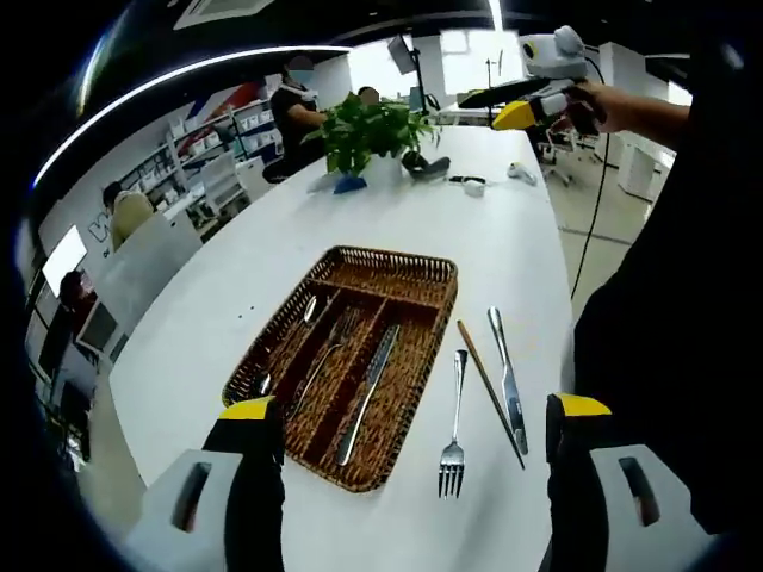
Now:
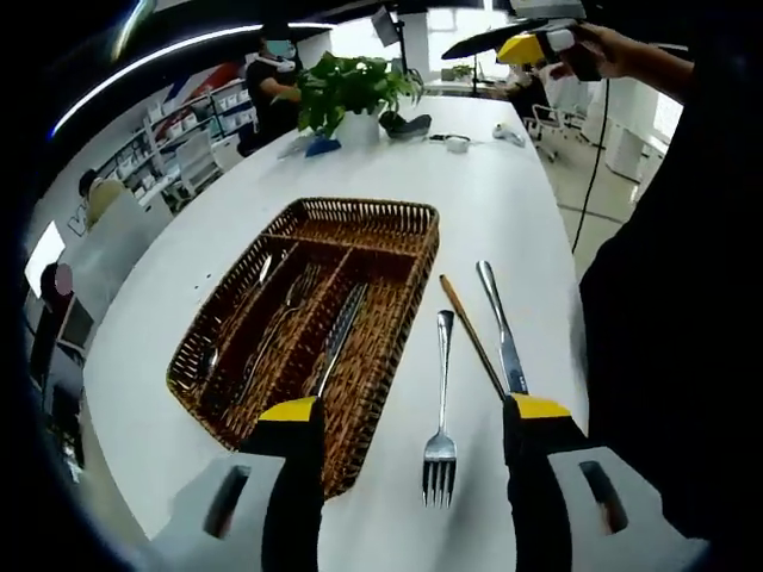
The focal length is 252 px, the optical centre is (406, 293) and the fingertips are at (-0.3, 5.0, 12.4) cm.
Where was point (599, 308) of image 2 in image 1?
[587, 349]
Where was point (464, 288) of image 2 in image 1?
[476, 332]
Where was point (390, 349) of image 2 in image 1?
[418, 381]
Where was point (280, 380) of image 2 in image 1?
[333, 403]
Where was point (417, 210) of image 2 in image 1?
[440, 263]
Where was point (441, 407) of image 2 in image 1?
[455, 424]
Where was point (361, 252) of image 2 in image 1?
[395, 301]
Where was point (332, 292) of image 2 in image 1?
[371, 335]
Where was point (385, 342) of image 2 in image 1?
[415, 376]
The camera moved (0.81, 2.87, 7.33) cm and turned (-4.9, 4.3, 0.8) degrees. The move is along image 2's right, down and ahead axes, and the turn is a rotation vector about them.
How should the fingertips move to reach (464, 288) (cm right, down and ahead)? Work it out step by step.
Same point in image 1: (476, 332)
Lens distortion: small
Without the rotation = (476, 332) rotated by (4.9, -4.3, -0.8) degrees = (456, 309)
Shift in y = 309 - 288 = 21 px
Pixels from centre = 309 - 293 = 16 px
Depth = (focal length * move down - pixels from centre * move ahead) / shift = (252 * 2.87 - 16 * 7.33) / 21 = (723.24 - 117.28) / 21 = 605.96 / 21 = 28.9 cm
Right of the camera: about 6.8 cm
Down from the camera: about -0.6 cm
From the fingertips = (right, down, depth) - fingertips = (6.8, -0.6, 28.9) - (-0.3, 5.0, 12.4) = (7.1, -5.6, 16.5) cm
Between the fingers? no
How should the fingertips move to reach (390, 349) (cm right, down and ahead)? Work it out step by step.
Same point in image 1: (418, 381)
Lens distortion: too large to triangulate
Estimated depth: about 21.3 cm
Right of the camera = (x - centre x) * depth / focal length = (390 - 406) * 21.3 / 252 = -1.4 cm
Down from the camera = (y - centre y) * depth / focal length = (349 - 293) * 21.3 / 252 = 4.7 cm
From the fingertips = (right, down, depth) - fingertips = (-1.4, 4.7, 21.3) - (-0.3, 5.0, 12.4) = (-1.1, -0.3, 8.9) cm
Between the fingers? no
